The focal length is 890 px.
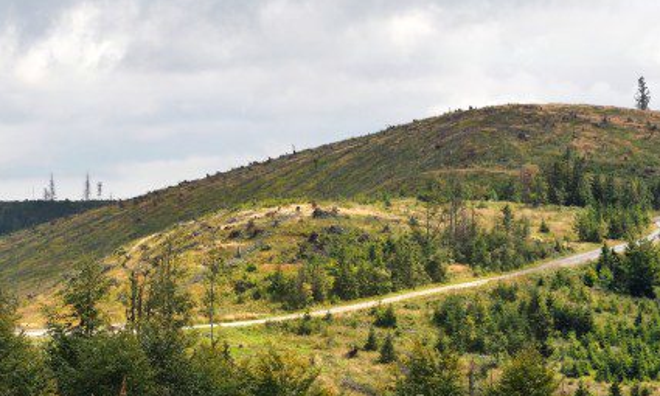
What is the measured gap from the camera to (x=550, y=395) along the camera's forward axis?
58.5m

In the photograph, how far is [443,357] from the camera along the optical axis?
62.2 metres

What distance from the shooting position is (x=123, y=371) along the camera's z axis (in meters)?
49.4

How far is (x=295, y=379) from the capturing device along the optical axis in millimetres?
66312

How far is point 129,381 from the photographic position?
152 feet

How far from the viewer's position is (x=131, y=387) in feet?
155

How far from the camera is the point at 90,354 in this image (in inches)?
1999
